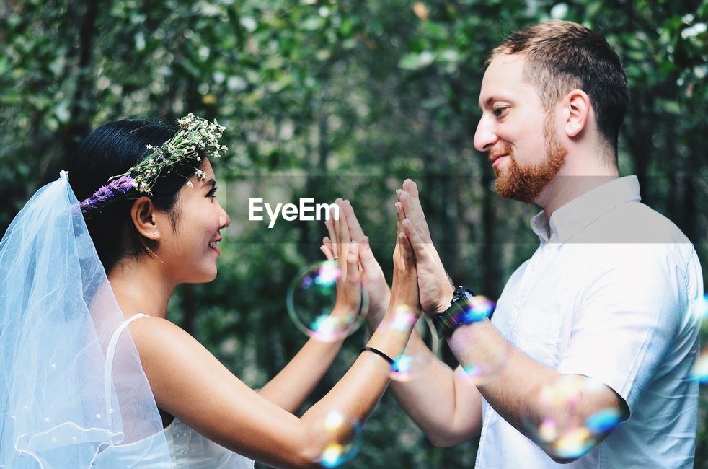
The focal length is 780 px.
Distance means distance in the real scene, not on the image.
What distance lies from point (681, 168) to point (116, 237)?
4538 mm

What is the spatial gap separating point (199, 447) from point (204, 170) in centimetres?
77

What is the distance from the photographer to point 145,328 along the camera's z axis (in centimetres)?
203

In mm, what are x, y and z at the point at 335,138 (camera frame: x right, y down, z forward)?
(-219, -1140, 9237)

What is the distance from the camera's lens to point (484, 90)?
7.41ft

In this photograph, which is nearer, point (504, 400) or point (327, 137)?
point (504, 400)

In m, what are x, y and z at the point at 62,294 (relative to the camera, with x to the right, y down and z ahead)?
(-0.79, 0.16, 2.11)

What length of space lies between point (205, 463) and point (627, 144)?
4.51 metres

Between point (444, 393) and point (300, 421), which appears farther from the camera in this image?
point (444, 393)

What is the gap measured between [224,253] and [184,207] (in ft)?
23.1

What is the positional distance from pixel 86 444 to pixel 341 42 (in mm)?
4718

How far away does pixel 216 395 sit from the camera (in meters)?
1.94

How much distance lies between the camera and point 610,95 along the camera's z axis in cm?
218

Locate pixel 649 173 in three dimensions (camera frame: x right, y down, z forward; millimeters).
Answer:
(2145, -443, 5604)

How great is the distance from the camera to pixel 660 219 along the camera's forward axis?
206 cm

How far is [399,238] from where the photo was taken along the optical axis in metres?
2.03

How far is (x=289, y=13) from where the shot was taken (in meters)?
5.23

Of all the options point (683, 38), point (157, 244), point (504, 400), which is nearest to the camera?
point (504, 400)

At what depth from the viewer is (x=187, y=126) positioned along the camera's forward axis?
2.25 metres

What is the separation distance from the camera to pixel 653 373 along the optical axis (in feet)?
6.03

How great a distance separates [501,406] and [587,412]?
19cm

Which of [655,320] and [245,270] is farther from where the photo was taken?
[245,270]

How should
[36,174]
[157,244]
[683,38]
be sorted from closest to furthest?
[157,244] → [683,38] → [36,174]
